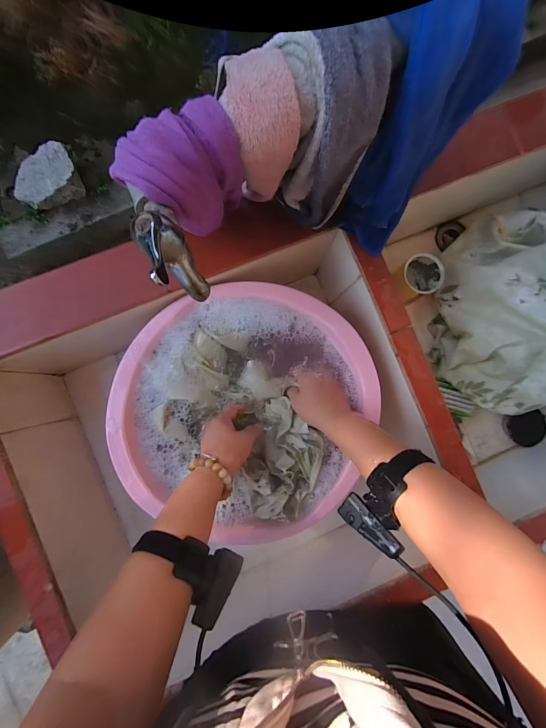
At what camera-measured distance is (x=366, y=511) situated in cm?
34.5

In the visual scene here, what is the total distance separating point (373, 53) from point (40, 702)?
1.632 feet

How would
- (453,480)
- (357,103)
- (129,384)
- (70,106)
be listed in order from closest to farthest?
(357,103), (453,480), (129,384), (70,106)

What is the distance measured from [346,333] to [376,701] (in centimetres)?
36.5

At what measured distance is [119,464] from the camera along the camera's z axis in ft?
1.37

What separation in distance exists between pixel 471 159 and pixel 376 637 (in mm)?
659

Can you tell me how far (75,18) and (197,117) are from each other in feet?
5.22

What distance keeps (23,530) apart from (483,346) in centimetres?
69.3

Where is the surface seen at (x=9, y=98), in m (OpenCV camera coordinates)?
(-0.974, -0.983, 1.212)

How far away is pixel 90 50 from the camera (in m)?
1.23

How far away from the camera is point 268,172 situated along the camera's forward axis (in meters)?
0.30

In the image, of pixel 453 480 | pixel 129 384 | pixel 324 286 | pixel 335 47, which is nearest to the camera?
pixel 335 47

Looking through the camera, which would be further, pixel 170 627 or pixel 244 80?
pixel 170 627

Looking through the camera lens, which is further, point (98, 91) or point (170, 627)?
point (98, 91)

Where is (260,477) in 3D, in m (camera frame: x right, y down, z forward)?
(-0.017, 0.152, 0.439)

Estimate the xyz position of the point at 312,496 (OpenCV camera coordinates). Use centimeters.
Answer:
(5.3, 17.9, 44.2)

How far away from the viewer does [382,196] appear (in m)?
0.35

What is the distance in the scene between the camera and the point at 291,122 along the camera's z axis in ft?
0.80

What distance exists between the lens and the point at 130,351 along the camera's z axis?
1.437 ft

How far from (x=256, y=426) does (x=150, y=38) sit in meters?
1.60

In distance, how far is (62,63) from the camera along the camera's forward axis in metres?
1.22

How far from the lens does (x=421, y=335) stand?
0.63 m

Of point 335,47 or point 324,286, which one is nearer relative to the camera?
point 335,47
